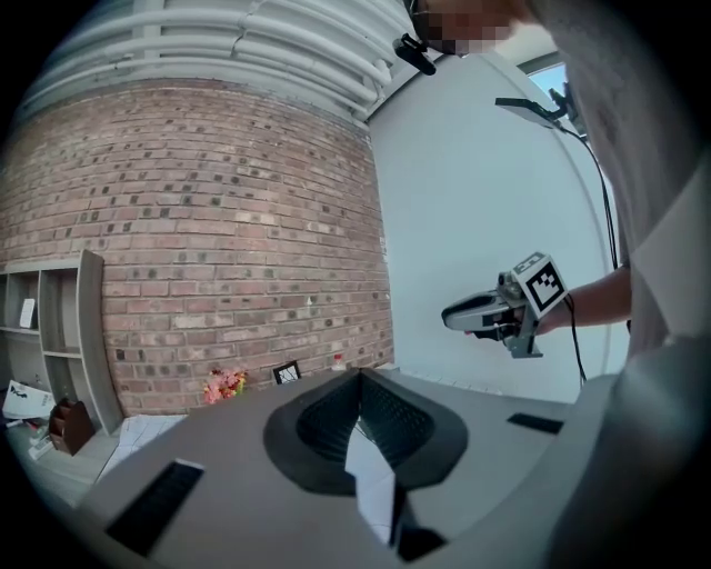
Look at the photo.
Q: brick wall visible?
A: yes
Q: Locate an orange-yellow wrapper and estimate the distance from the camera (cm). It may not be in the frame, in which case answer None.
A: None
